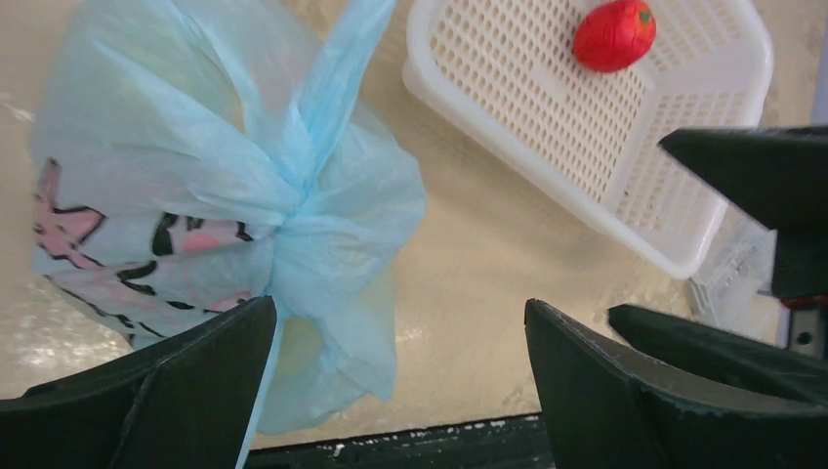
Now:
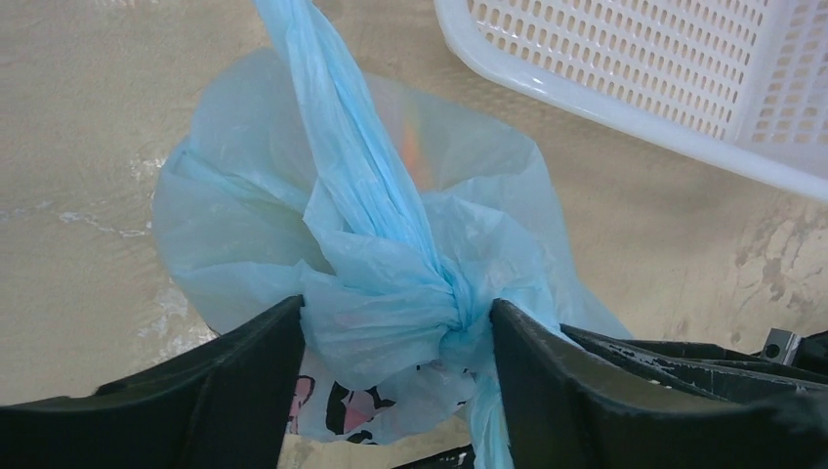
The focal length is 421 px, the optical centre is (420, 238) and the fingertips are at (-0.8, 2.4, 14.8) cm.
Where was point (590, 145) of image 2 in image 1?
[496, 193]
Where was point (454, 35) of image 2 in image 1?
[415, 55]
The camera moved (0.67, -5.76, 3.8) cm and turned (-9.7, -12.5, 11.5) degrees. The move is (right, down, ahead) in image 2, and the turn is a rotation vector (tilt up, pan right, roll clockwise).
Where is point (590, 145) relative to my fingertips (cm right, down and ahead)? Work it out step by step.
In image 1: (496, 193)
Lens distortion: small
Without the rotation = (496, 193) rotated by (9.7, 12.5, -11.5) degrees = (581, 88)
Disparity in y = 88 − 145 = -57 px
Pixels from centre = 88 − 238 = -150 px
Depth = (focal length × move down − pixels from centre × move ahead) ÷ disparity = (421 × (-5.76) − (-150) × 3.8) ÷ (-57) = (-2424.96 − (-570)) ÷ (-57) = -1854.96 ÷ (-57) = 32.5 cm
Right of the camera = (x − centre x) × depth ÷ focal length = (590 − 420) × 32.5 ÷ 421 = 13.1 cm
Down from the camera = (y − centre y) × depth ÷ focal length = (145 − 238) × 32.5 ÷ 421 = -7.2 cm
From the fingertips = (right, down, depth) − fingertips = (13.1, -7.2, 32.5) − (-0.8, 2.4, 14.8) = (13.9, -9.6, 17.7) cm
Between the fingers? no
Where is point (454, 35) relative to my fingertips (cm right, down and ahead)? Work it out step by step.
In image 1: (415, 55)
Lens distortion: small
Without the rotation = (415, 55) rotated by (9.7, 12.5, -11.5) degrees = (463, -45)
Disparity in y = -45 − 35 = -80 px
Pixels from centre = -45 − 238 = -283 px
Depth = (focal length × move down − pixels from centre × move ahead) ÷ disparity = (421 × (-5.76) − (-283) × 3.8) ÷ (-80) = (-2424.96 − (-1075.4)) ÷ (-80) = -1349.56 ÷ (-80) = 16.9 cm
Right of the camera = (x − centre x) × depth ÷ focal length = (454 − 420) × 16.9 ÷ 421 = 1.4 cm
Down from the camera = (y − centre y) × depth ÷ focal length = (35 − 238) × 16.9 ÷ 421 = -8.1 cm
From the fingertips = (right, down, depth) − fingertips = (1.4, -8.1, 16.9) − (-0.8, 2.4, 14.8) = (2.2, -10.5, 2.1) cm
Between the fingers? no
